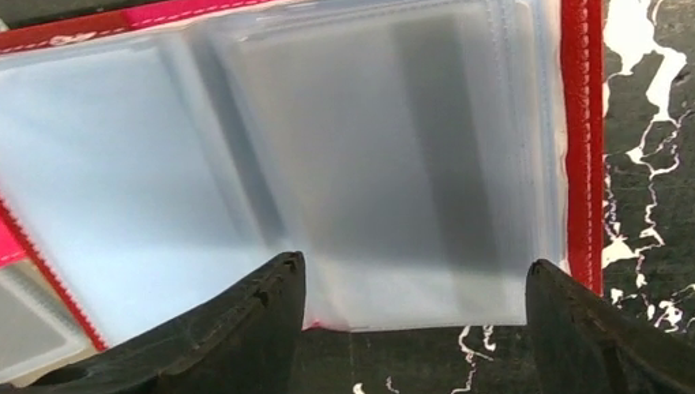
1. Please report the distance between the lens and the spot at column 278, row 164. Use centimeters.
14.5 cm
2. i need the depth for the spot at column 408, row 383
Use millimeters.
204 mm
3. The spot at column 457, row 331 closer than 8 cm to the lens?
No
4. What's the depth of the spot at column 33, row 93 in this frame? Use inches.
5.6 in
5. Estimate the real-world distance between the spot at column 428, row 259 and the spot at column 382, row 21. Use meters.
0.064 m
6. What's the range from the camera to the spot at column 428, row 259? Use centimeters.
15.5 cm
